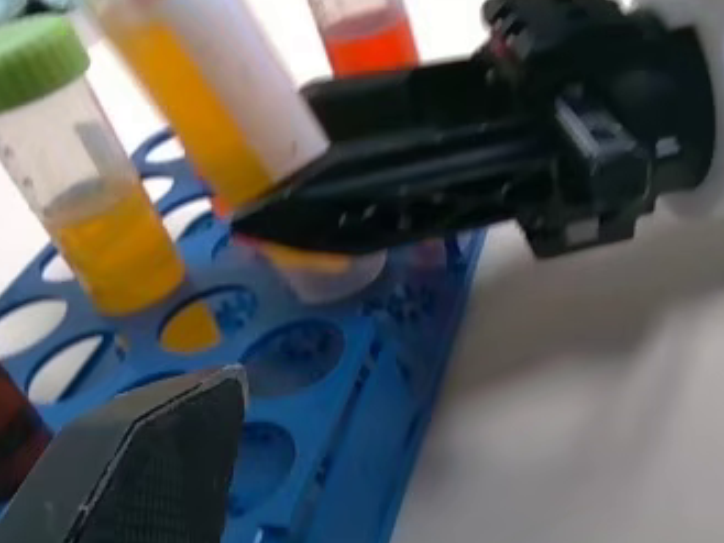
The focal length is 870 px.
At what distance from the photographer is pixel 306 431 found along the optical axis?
19.2 centimetres

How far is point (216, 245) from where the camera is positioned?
10.96 inches

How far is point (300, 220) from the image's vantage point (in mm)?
207

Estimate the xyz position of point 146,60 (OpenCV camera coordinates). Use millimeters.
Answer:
(-47, -46, 199)

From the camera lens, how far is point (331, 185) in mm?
204

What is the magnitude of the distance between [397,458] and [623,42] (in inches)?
4.73

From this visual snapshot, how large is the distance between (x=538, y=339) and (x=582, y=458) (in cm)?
5.0

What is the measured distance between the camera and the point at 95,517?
0.068m

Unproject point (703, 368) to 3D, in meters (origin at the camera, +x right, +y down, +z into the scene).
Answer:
(0.094, 0.027, 0.229)

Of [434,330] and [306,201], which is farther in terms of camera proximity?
[434,330]

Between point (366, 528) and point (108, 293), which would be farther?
point (108, 293)

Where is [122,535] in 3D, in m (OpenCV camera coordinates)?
(-0.019, 0.021, 0.071)

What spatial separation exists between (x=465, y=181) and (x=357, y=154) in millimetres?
26

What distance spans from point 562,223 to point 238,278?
98 millimetres

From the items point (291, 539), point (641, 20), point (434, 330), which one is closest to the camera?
point (291, 539)

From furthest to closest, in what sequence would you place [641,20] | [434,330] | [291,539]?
[434,330] → [641,20] → [291,539]

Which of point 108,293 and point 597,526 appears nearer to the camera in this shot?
point 597,526

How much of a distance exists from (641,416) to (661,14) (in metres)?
0.104

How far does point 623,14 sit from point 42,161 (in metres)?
0.152

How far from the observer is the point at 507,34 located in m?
0.220

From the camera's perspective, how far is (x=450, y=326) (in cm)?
26.7

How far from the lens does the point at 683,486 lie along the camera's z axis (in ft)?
0.657

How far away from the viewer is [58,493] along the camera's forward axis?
0.232 feet
